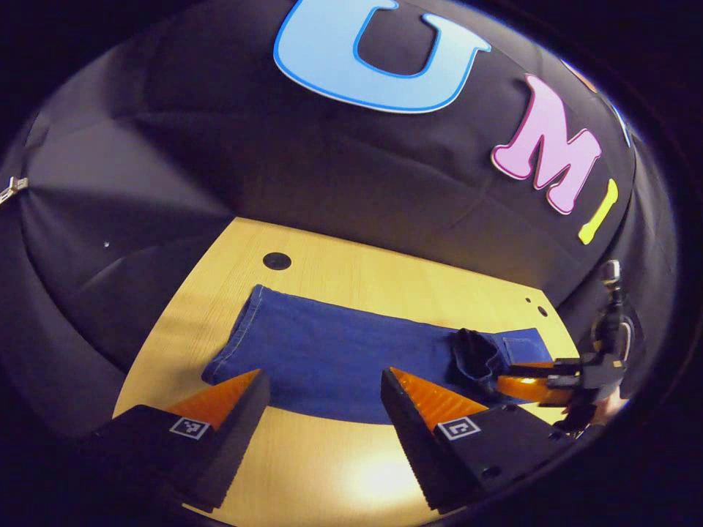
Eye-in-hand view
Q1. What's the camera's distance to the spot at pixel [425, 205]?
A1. 44 cm

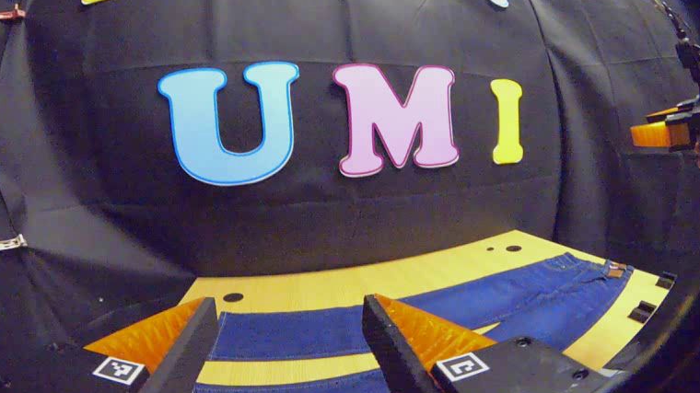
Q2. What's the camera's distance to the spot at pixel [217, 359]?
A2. 43 cm

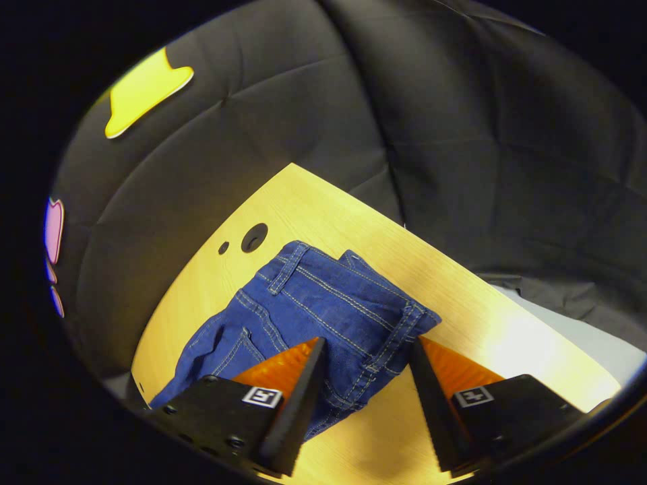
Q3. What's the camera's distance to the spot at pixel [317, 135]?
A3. 39 cm

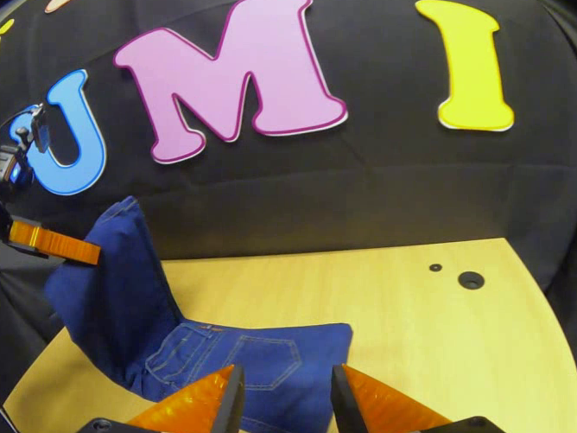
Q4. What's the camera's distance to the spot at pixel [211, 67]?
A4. 39 cm

